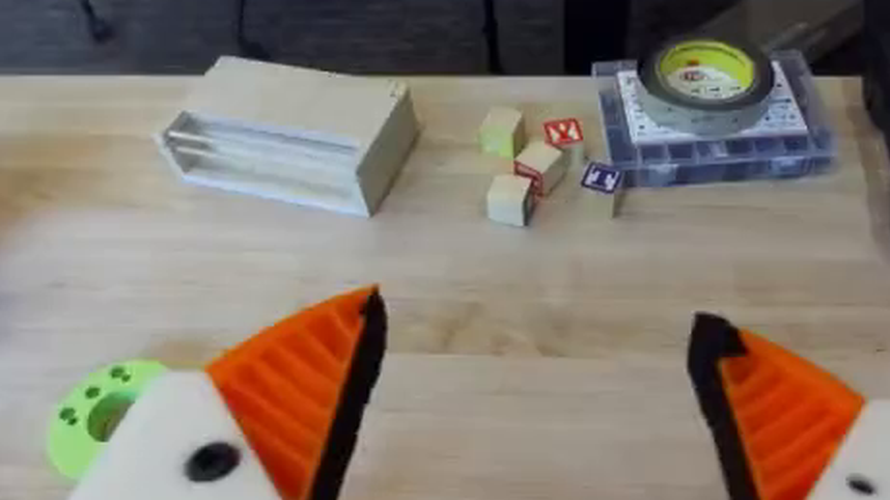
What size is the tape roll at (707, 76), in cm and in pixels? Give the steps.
True size: about 10.7 cm
Edges: (641, 83), (773, 83)
Apparent size = 773 - 641 = 132 px
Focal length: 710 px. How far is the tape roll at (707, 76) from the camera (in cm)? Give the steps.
Distance from the camera = focal length * true size / apparent size = 710 * 10.7 / 132 = 57.6 cm
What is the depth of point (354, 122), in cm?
58.3
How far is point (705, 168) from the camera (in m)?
0.58
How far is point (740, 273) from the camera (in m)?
0.54
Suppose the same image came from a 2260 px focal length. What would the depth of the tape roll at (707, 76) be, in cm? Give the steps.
Distance from the camera = focal length * true size / apparent size = 2260 * 10.7 / 132 = 183.2 cm
